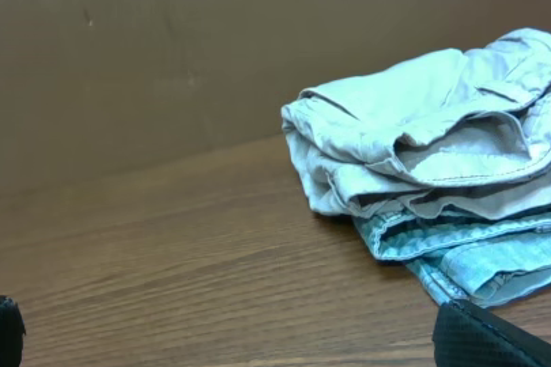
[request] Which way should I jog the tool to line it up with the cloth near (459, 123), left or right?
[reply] right
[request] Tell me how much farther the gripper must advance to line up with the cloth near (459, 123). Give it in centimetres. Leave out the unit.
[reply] 24
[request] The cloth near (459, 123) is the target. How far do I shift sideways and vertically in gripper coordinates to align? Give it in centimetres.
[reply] right by 17, down by 4
